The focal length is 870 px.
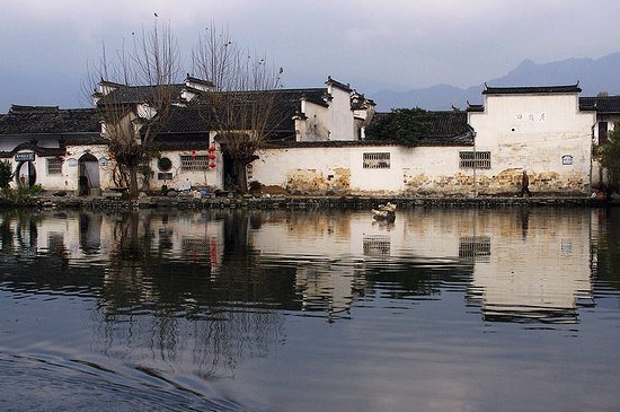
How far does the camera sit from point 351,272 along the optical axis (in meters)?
16.2

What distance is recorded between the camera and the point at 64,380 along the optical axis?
28.3ft

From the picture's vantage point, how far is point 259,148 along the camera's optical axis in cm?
3943

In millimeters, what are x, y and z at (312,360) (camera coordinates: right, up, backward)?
(31, -1690, -9471)

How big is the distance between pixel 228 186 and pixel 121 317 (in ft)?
93.9

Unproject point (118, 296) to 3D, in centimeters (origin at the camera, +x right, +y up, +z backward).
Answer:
(-298, -141, -1359)

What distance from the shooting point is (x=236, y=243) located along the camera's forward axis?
2195 cm

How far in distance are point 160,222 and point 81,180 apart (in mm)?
13032

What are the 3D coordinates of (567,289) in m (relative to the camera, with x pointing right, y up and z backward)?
(4.14, -1.34, -13.89)

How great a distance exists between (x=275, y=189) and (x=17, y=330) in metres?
29.1

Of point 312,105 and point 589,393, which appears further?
point 312,105

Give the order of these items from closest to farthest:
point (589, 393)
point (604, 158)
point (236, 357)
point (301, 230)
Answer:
point (589, 393)
point (236, 357)
point (301, 230)
point (604, 158)

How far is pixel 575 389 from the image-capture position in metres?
8.24

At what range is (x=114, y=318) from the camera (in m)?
11.8

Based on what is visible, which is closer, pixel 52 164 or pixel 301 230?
pixel 301 230

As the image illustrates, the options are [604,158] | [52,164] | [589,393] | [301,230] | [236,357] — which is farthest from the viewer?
[52,164]

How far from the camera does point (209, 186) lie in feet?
129

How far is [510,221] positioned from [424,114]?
18.2 metres

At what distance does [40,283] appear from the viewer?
15094 mm

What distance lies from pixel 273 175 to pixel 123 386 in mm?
31882

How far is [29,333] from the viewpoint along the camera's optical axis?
10.8 m

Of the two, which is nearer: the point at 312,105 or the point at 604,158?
the point at 604,158

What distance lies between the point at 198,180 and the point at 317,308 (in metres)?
27.8
